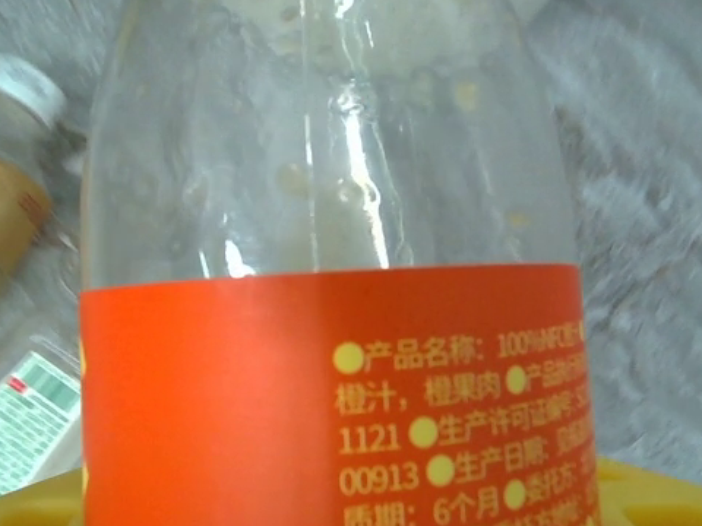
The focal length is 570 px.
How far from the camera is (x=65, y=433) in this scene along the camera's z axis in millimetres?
187

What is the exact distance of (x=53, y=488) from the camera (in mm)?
76

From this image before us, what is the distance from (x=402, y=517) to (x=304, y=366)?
16 mm

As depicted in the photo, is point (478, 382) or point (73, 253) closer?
point (478, 382)

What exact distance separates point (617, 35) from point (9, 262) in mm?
376

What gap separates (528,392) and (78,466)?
17.6cm

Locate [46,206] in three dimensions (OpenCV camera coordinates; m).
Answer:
(-0.124, -0.023, 0.231)

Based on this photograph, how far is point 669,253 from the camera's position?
1.093ft

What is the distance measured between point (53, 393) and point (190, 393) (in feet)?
0.540

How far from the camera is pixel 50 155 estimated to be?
0.269 m

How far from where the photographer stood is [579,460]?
6.2 centimetres

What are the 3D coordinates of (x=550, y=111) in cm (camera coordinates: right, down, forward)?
(12.1, -9.1, 34.3)

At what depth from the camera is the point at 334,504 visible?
0.050 m

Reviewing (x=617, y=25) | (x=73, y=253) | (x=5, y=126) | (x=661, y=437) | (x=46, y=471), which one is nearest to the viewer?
(x=46, y=471)

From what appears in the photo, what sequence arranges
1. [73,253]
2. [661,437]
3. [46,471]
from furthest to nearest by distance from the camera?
[661,437] > [73,253] > [46,471]

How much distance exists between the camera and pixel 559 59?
0.356 metres

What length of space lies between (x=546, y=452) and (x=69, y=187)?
0.265 m

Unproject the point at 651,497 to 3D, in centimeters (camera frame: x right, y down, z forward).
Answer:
(3.7, 2.9, 7.1)

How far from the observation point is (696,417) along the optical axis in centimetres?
30.7

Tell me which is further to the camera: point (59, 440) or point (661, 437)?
point (661, 437)

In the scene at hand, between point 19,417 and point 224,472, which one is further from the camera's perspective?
point 19,417

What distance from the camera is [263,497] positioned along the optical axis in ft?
0.163
